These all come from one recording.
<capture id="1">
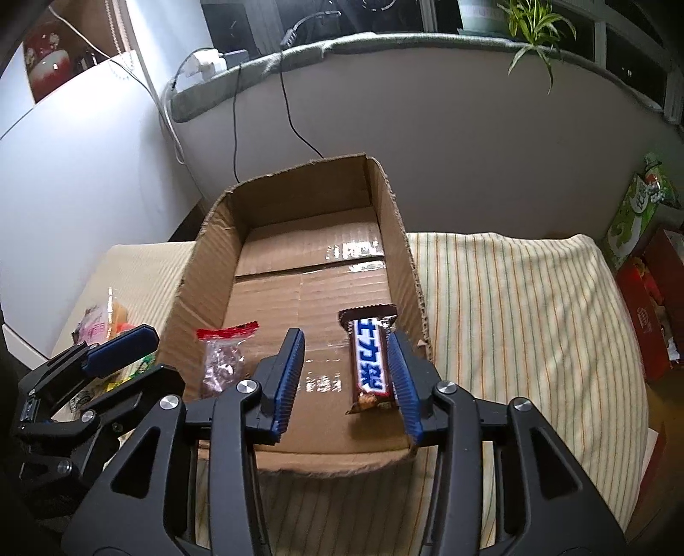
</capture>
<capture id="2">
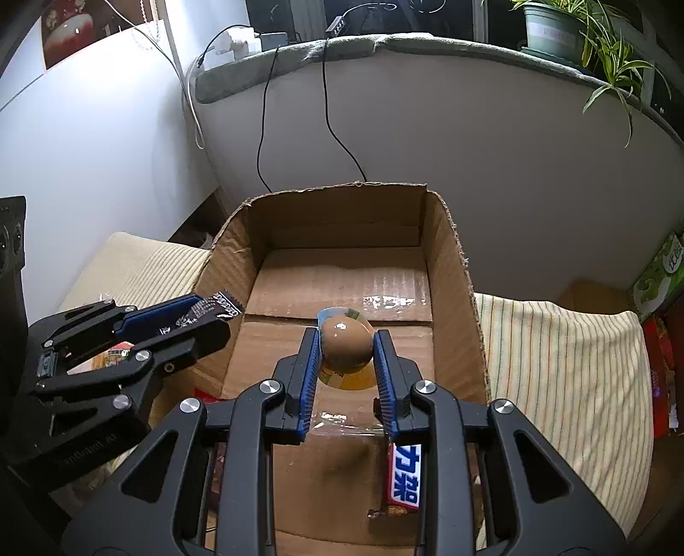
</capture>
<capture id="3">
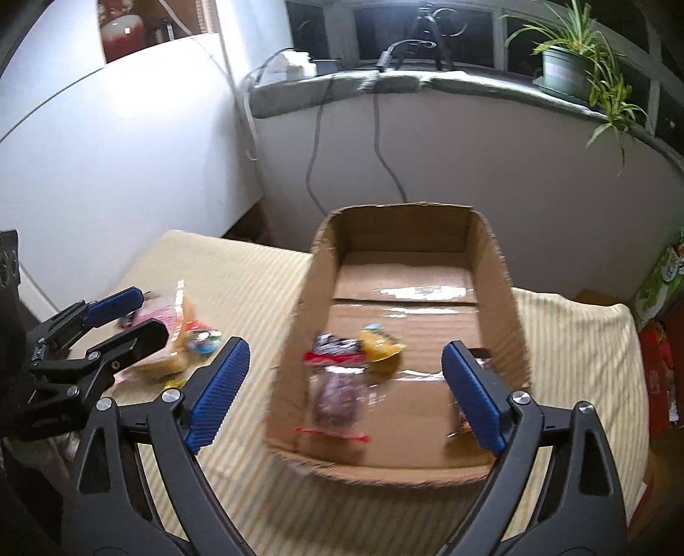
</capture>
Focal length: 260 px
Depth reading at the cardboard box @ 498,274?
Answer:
0.207 m.
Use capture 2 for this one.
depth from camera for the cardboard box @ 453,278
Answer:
0.154 m.
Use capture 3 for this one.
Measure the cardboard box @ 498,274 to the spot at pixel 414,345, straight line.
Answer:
0.101 m.
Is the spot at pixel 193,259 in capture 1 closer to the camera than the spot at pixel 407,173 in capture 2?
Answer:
Yes.
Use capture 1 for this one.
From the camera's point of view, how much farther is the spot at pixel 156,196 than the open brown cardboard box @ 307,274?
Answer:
0.290 m.
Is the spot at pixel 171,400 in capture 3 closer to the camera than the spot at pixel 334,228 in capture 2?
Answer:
Yes.
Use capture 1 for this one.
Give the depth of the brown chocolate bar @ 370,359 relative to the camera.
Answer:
0.153 m.
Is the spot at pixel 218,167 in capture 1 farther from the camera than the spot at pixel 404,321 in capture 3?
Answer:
Yes.
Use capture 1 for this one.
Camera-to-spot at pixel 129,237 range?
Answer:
0.471 m.
